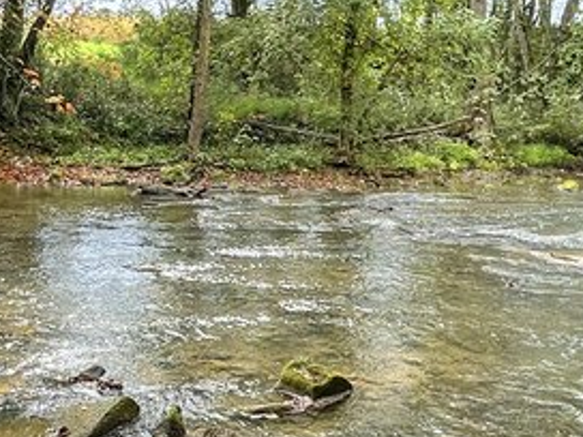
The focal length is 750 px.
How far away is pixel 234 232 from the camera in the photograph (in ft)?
35.4

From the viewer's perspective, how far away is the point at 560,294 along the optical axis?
7.76m

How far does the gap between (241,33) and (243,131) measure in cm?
247

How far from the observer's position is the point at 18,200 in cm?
1319

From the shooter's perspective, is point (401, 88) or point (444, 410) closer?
point (444, 410)

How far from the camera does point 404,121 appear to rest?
773 inches

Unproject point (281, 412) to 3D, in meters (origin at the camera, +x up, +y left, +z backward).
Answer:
(-1.20, 0.07, -4.68)

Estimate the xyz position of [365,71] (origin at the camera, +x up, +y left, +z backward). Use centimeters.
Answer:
(360, -177, -1827)

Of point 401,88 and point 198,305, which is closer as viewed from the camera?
point 198,305

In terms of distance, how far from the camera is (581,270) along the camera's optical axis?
8.81 m

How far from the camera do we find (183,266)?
8.54 metres

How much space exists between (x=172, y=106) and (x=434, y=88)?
6812 mm

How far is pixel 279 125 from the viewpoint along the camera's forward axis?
19.6 meters

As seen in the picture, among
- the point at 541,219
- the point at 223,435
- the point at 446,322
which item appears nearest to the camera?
the point at 223,435

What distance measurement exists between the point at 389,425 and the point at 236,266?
431 centimetres

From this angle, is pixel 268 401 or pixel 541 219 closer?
pixel 268 401

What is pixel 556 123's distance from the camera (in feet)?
73.6

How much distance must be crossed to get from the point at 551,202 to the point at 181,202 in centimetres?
706

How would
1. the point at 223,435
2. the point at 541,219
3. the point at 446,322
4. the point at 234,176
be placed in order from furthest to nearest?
1. the point at 234,176
2. the point at 541,219
3. the point at 446,322
4. the point at 223,435

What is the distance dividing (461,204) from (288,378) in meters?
9.55

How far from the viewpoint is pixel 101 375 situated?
5123 millimetres

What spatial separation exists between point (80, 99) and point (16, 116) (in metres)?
1.84

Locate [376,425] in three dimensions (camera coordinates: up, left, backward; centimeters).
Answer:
(-124, -50, -456)
